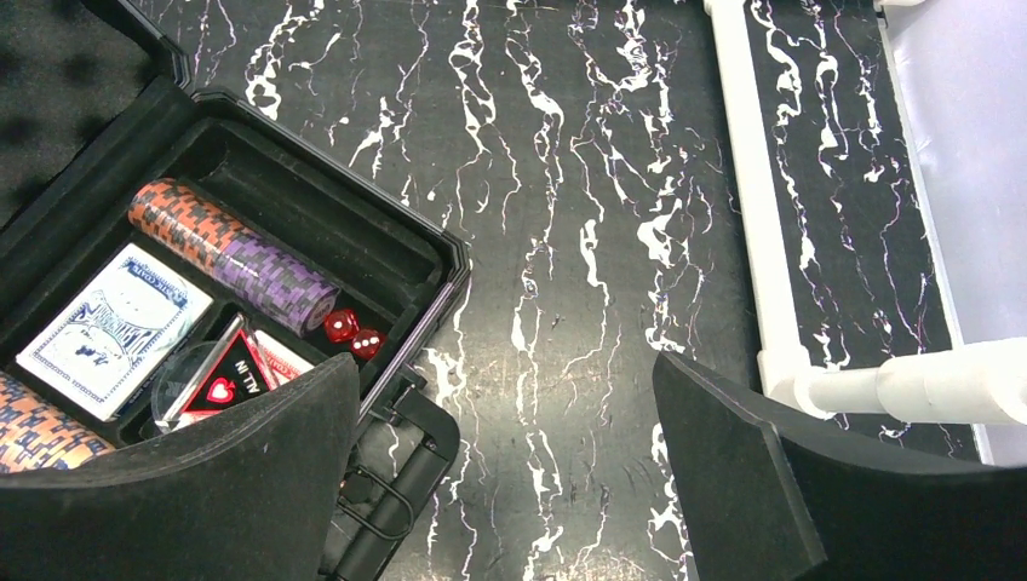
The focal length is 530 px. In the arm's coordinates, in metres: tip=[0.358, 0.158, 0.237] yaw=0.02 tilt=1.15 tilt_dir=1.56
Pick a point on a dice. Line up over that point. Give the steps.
Dice: pixel (351, 333)
Going straight down, the gripper lands at: (484, 411)
Error right in the picture: about -0.088 m
Error up in the picture: about 0.049 m
Picture right, in the arm's axes = (cos(yaw), sin(yaw)) = (cos(0.02), sin(0.02)) = (1.000, 0.020)
Picture up, in the arm's axes = (-sin(yaw), cos(yaw)) = (-0.020, 1.000)
Move = error right * picture right + error up * picture up = -0.088 * (1.000, 0.020) + 0.049 * (-0.020, 1.000) = (-0.089, 0.047) m
Target = tip + move = (0.358, 0.158) + (-0.089, 0.047) = (0.269, 0.205) m
Distance to move = sqrt((-0.089)^2 + 0.047^2) = 0.101 m
Lined up before moving (within 0.02 m)? 0.101 >= 0.02, so no
